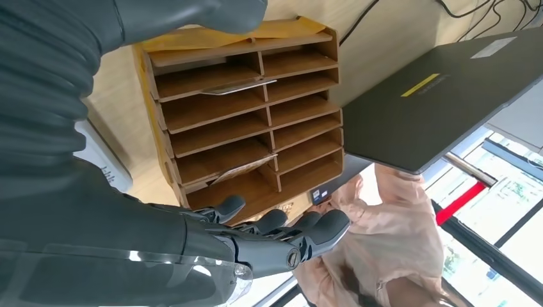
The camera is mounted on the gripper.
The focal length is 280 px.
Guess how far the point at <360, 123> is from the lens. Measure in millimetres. 390mm
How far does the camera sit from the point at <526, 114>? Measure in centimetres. 56.8cm
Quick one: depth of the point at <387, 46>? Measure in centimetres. 44.5cm
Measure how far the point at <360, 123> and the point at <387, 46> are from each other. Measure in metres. 0.156m
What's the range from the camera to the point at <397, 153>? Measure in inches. 11.3in
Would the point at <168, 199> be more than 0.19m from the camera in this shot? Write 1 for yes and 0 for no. 1
